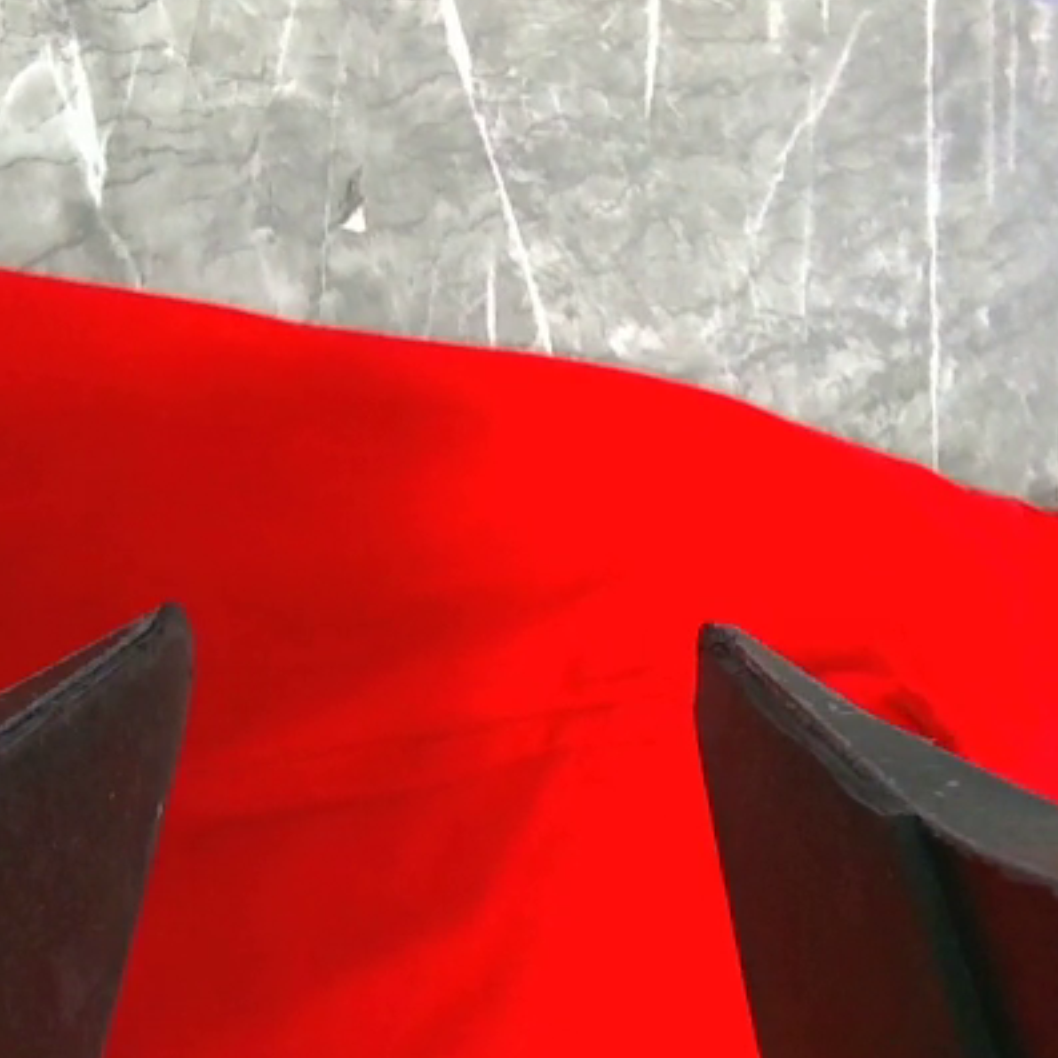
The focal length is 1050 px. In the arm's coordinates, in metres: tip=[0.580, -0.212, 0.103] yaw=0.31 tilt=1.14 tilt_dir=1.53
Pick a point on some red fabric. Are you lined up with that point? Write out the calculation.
Red fabric: at (435, 926)
Where the gripper would land, going straight down: (229, 647)
Offset right in the image: about 0.056 m
Offset up in the image: about -0.062 m
Image right, in the arm's axes = (cos(yaw), sin(yaw)) = (cos(0.31), sin(0.31)) = (0.952, 0.305)
Image up, in the arm's axes = (-sin(yaw), cos(yaw)) = (-0.305, 0.952)
Move = offset right * image right + offset up * image up = 0.056 * (0.952, 0.305) + (-0.062) * (-0.305, 0.952) = (0.072, -0.042) m
Goal = tip + move = (0.580, -0.212) + (0.072, -0.042) = (0.652, -0.254) m
Distance to move = sqrt(0.072^2 + (-0.042)^2) = 0.083 m
Lined up (within 0.02 m)? 0.083 >= 0.02, so no
